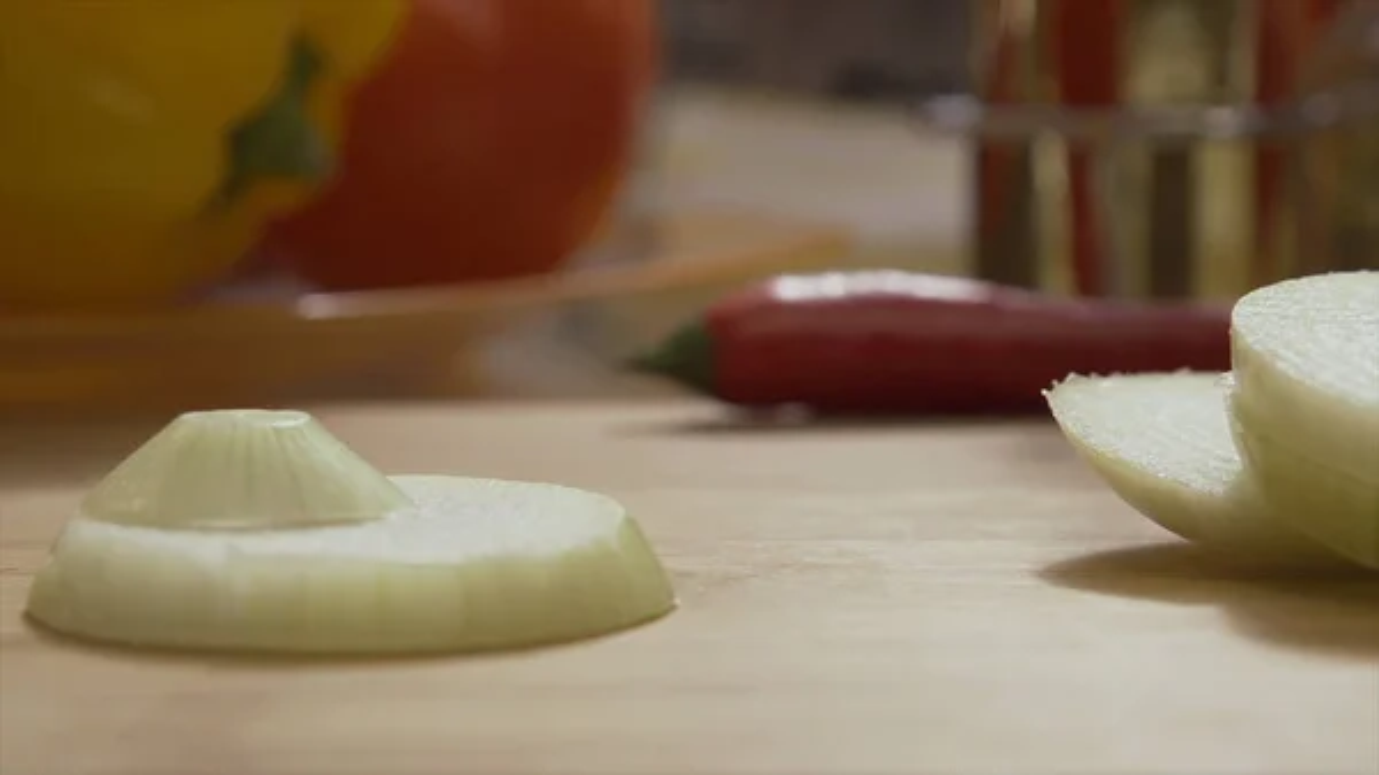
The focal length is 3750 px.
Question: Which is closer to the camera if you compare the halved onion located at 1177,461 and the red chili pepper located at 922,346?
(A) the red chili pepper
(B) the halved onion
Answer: (B) the halved onion

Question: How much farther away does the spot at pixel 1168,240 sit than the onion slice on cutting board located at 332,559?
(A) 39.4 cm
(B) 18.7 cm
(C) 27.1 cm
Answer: (C) 27.1 cm

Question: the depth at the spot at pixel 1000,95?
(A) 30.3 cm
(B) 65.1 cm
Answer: (B) 65.1 cm

